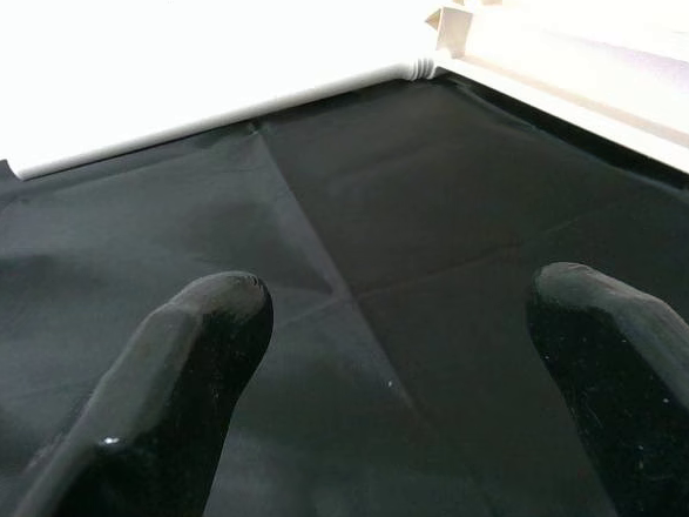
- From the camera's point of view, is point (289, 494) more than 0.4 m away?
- No
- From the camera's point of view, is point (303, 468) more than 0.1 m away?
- Yes
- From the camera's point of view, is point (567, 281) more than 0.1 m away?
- No
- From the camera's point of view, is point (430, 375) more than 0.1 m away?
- Yes
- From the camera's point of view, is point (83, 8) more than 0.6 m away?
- No
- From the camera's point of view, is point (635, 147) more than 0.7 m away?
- No
